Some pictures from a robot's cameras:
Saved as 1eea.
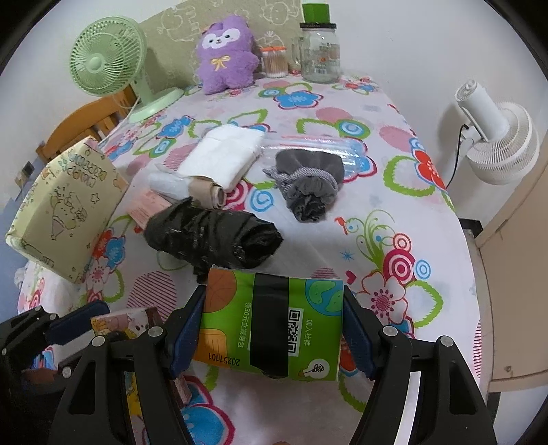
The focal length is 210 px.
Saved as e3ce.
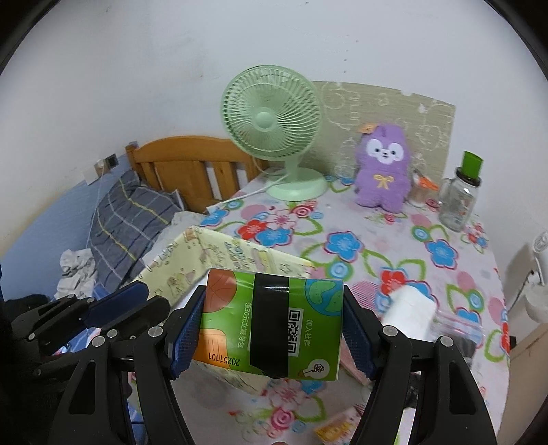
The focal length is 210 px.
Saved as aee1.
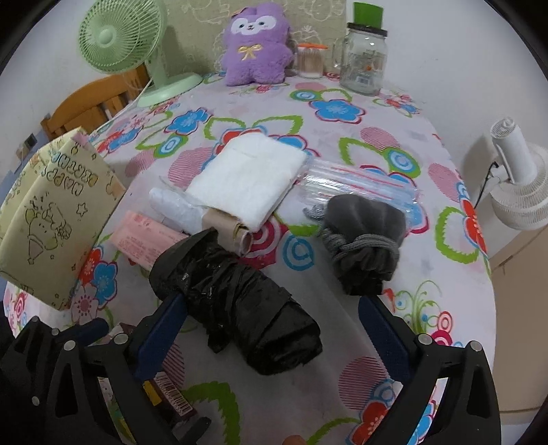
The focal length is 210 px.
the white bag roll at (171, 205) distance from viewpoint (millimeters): 151
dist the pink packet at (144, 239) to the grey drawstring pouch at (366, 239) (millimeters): 164
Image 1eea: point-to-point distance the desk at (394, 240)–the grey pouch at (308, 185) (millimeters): 84
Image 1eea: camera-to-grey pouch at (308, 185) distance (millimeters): 148
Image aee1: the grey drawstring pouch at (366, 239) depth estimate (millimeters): 106
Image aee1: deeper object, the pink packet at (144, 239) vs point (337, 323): pink packet at (144, 239)
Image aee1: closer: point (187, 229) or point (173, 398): point (173, 398)
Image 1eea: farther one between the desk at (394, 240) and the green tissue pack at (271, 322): desk
